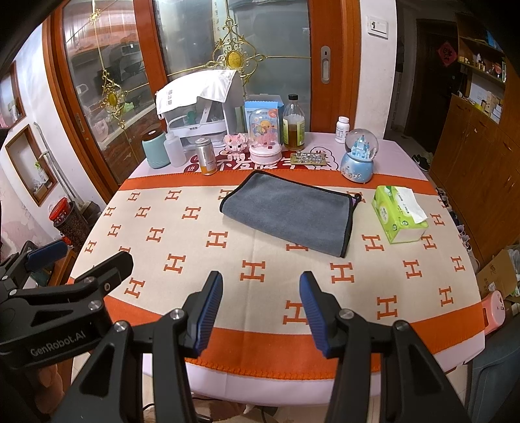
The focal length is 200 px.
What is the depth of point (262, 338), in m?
0.294
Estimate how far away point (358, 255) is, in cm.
37.9
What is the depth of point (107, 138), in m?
0.906
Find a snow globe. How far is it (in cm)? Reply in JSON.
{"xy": [361, 146], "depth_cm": 47.1}
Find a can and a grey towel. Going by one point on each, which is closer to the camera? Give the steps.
Can: pixel (204, 147), depth ≈ 54.2 cm
Grey towel: pixel (313, 218), depth ≈ 44.0 cm
Depths: 44.0 < 54.2
Closer: grey towel
